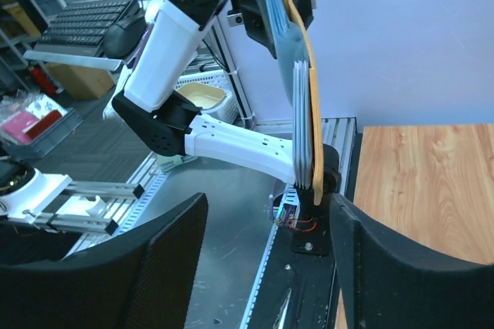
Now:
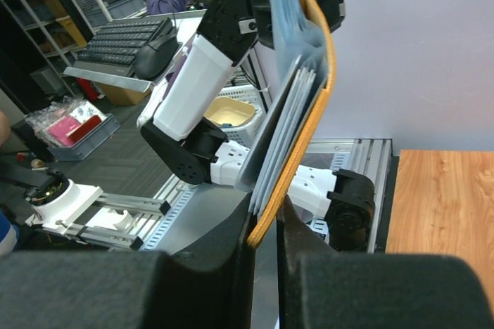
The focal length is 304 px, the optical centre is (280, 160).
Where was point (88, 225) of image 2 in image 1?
[58, 213]
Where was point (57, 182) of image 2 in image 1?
[21, 171]
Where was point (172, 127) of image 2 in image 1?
[143, 98]
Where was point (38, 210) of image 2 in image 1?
[2, 200]
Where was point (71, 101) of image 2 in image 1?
[26, 95]
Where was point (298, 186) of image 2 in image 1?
[269, 155]
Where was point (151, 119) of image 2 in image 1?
[122, 91]
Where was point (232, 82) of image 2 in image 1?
[201, 69]
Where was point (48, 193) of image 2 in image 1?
[12, 183]
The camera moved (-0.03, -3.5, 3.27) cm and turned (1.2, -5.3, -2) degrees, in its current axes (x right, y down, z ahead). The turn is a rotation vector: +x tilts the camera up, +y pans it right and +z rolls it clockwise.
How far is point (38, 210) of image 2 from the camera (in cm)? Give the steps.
Same point in image 1: (2, 200)
Lens distortion: small
With the camera's turn undone = (2, 200) rotated by (-1.2, 5.3, 2) degrees = (48, 195)
Shift in y = 195 - 210 = -15 px
Pixels from centre = 195 - 160 = 35 px
Depth = (focal length * move down - pixels from centre * move ahead) / shift = (304 * (-3.5) - 35 * 3.27) / (-15) = (-1064 - 114.45) / (-15) = -1178.45 / (-15) = 78.6 cm
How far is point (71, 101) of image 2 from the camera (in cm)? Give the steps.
Same point in image 1: (26, 95)
Lens distortion: small
With the camera's turn undone = (26, 95) rotated by (-1.2, 5.3, 2) degrees = (73, 98)
Shift in y = 98 - 101 = -3 px, too small to triangulate
Estimated depth: about 328.4 cm
